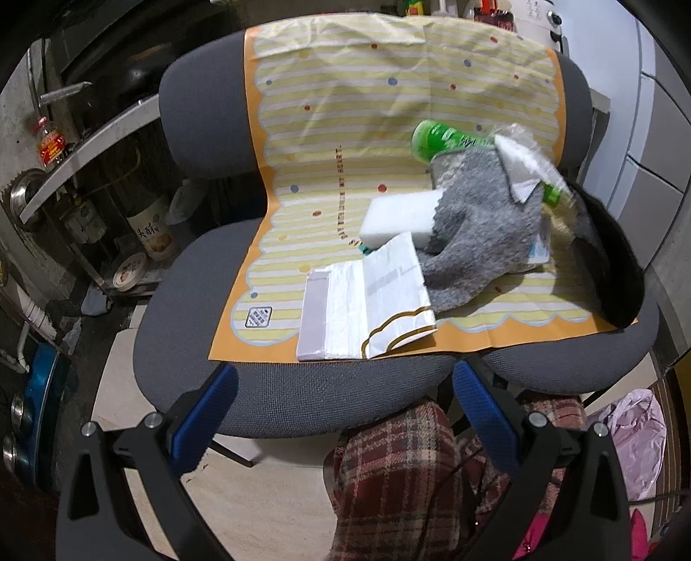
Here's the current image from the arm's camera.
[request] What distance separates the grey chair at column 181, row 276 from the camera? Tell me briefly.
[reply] Roughly 0.355 m.
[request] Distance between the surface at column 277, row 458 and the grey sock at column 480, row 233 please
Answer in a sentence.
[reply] It's about 0.688 m.
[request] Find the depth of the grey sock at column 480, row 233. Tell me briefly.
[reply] Looks like 0.207 m.
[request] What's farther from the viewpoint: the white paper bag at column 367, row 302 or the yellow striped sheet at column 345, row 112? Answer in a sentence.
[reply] The yellow striped sheet is further away.
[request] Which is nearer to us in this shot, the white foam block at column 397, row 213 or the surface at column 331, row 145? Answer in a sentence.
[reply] The white foam block at column 397, row 213 is closest.
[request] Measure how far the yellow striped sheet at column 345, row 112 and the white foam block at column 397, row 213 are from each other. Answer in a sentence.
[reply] The distance is about 0.208 m.
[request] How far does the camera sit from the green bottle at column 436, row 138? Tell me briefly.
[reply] About 0.289 m from the camera.
